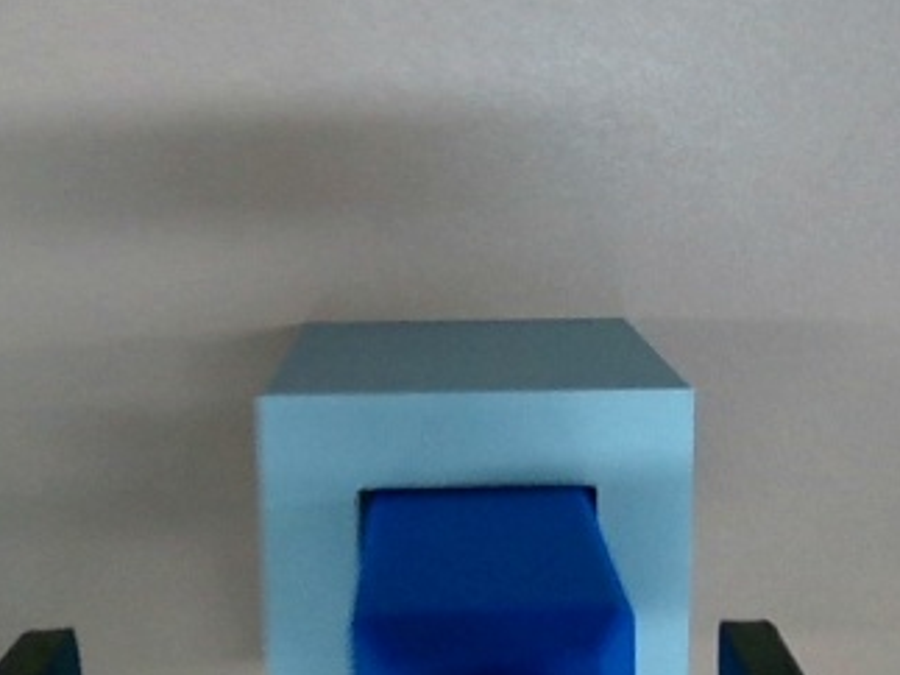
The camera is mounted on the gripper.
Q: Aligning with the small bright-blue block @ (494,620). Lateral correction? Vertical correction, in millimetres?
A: 12 mm right, 9 mm down.
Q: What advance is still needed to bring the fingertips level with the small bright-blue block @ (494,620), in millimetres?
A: 17 mm.
